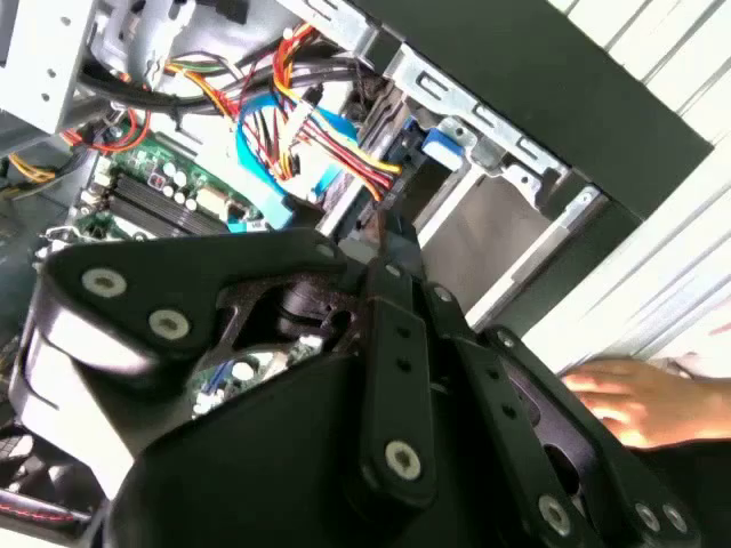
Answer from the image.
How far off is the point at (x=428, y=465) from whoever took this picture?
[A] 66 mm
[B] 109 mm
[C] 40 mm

A

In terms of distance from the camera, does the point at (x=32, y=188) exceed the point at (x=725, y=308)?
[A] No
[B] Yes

A

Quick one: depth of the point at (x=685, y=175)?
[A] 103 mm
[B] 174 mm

B

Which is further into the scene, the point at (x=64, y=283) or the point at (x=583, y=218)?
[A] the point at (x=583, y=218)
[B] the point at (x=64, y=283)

A

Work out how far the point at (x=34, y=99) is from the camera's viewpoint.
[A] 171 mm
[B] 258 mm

A

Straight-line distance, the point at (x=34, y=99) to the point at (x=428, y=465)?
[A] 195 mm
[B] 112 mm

A

